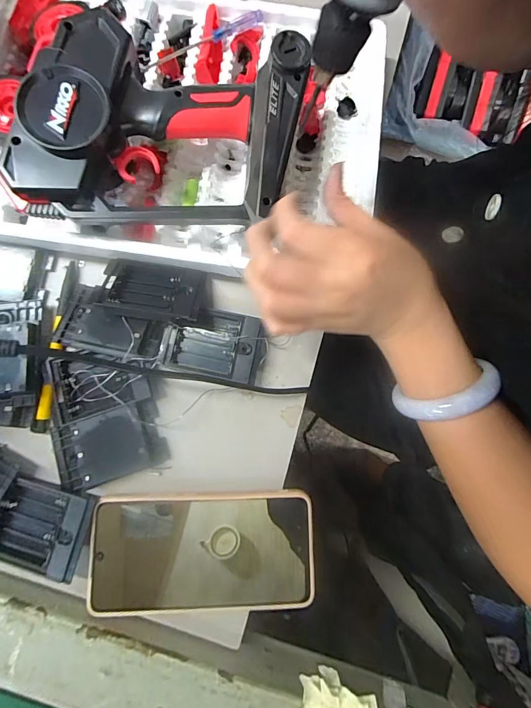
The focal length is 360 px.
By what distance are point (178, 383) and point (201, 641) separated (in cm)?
18.2

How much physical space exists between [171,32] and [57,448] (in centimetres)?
37.9

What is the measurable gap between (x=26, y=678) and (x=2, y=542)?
0.083 m

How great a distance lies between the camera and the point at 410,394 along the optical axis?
259 millimetres

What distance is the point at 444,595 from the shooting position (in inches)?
18.70

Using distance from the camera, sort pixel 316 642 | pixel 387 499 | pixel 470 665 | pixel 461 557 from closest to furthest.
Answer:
1. pixel 470 665
2. pixel 316 642
3. pixel 461 557
4. pixel 387 499

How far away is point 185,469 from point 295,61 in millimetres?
315

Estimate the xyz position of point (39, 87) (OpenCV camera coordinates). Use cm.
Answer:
(-14.4, -17.1, 19.8)

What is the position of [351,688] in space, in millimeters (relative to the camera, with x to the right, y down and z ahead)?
(58, 219, 302)

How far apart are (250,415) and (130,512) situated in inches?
4.39

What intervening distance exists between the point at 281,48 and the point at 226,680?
16.99 inches

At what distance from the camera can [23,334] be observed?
11.03 inches

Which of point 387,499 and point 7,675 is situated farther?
point 387,499

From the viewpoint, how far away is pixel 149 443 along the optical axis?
300 millimetres

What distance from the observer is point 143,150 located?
0.788ft

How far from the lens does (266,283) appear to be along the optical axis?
0.198m

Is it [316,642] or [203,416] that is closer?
[203,416]

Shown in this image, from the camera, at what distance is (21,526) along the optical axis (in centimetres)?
29.7

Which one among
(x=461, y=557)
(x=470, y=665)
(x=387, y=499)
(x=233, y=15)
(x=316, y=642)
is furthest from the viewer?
(x=387, y=499)

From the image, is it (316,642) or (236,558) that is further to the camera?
(316,642)

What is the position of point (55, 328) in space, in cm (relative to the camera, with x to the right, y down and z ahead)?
(-17.0, -2.6, 29.2)

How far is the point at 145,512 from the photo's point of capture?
29.6 centimetres

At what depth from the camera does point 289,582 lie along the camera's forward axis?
31.1 cm
